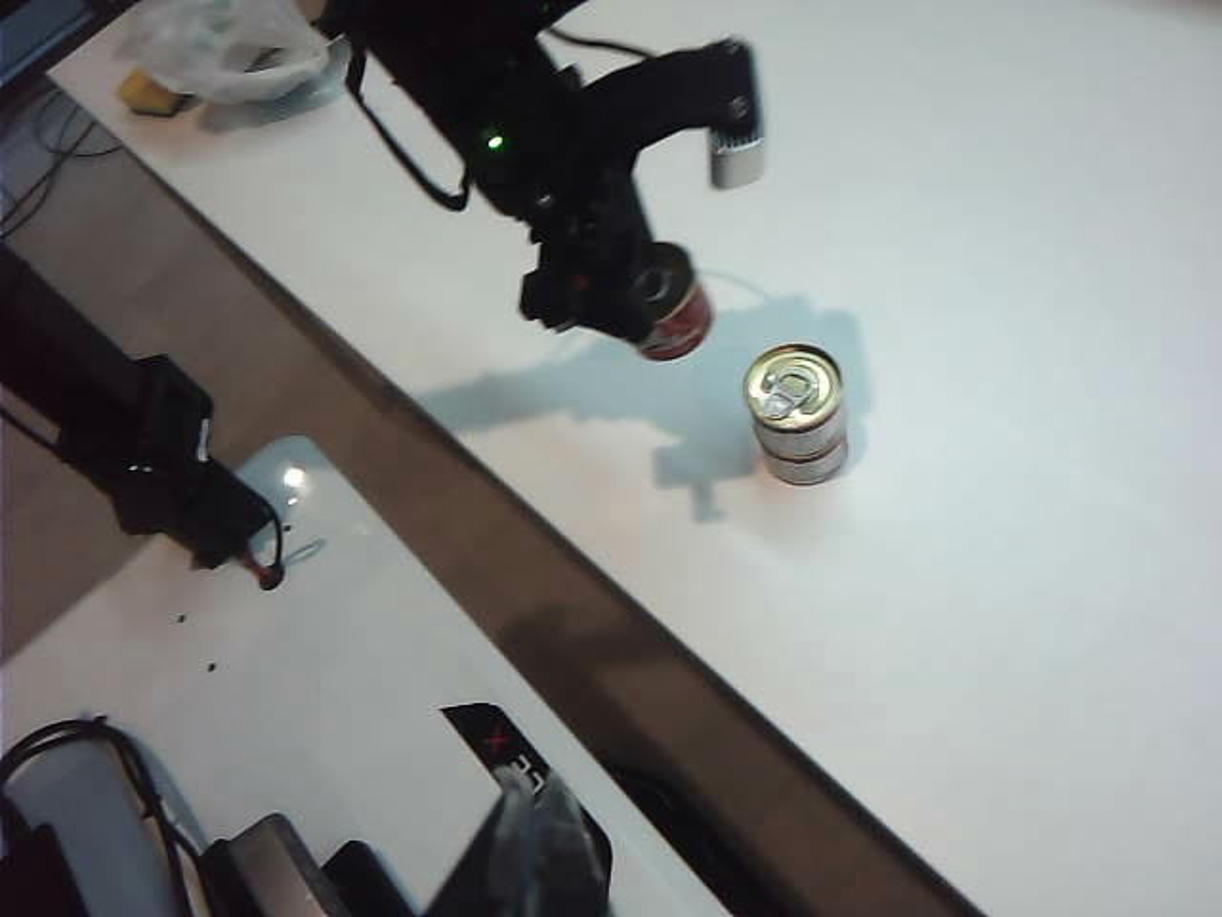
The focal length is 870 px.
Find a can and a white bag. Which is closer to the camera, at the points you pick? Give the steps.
Can: at (795, 383), depth ≈ 47.7 cm
White bag: at (197, 46), depth ≈ 82.1 cm
Compare the depths: 47.7 < 82.1
Closer to the camera: can
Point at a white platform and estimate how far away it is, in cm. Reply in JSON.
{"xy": [978, 625], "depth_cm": 45.9}
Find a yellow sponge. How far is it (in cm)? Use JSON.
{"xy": [142, 94], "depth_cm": 92.7}
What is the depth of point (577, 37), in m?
0.812
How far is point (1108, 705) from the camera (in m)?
0.425
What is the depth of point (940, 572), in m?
0.479
